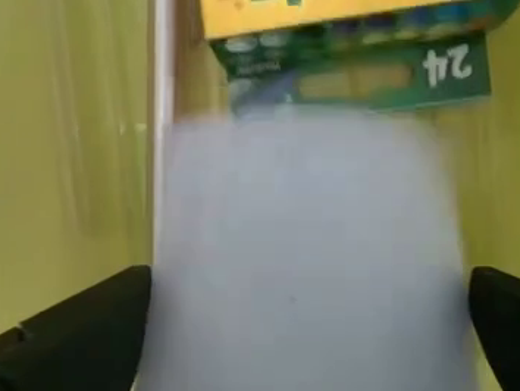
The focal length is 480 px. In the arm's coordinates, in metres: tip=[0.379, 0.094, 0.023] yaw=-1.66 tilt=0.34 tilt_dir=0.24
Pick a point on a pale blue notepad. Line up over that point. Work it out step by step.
Pale blue notepad: pixel (304, 281)
Spot straight below the gripper: (317, 273)
Error right in the image ≈ -0.004 m
Error up in the image ≈ -0.002 m
Image right, in the arm's axes = (cos(yaw), sin(yaw)) = (cos(-1.66), sin(-1.66)) = (-0.089, -0.996)
Image up, in the arm's axes = (-sin(yaw), cos(yaw)) = (0.996, -0.089)
Move = error right × image right + error up × image up = -0.004 × (-0.089, -0.996) + (-0.002) × (0.996, -0.089) = (-0.002, 0.004) m
Target = tip + move = (0.379, 0.094) + (-0.002, 0.004) = (0.377, 0.098) m
Length of the move = √((-0.002)² + 0.004²) = 0.004 m
Already lined up (within 0.02 m)? 0.004 < 0.02, so yes
